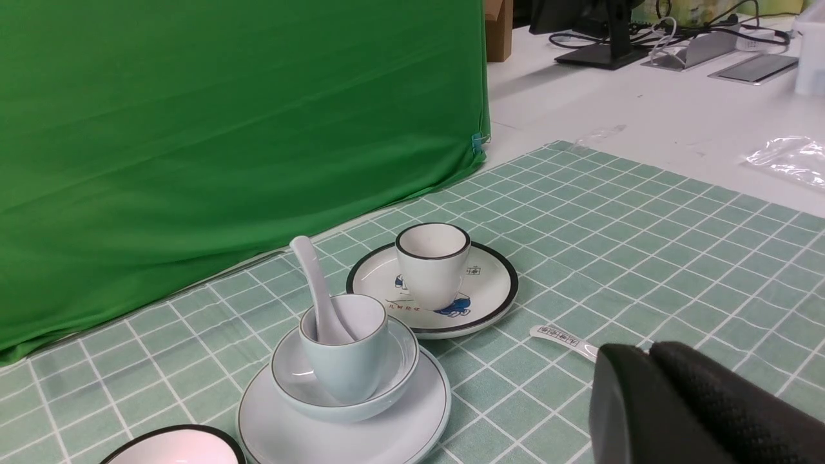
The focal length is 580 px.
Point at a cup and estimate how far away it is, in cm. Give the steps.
Location: (434, 242)
Endpoints: (433, 223), (433, 310)
Apparent span = 310 − 223 = 87 px
Actual span ≈ 9.3 cm
Distance = focal length × actual span / apparent span = 580 × 9.3 / 87 = 62.0 cm
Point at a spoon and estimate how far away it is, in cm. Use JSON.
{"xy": [333, 334], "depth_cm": 50.5}
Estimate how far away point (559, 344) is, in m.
0.57
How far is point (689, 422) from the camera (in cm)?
8.9
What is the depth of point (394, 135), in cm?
83.6
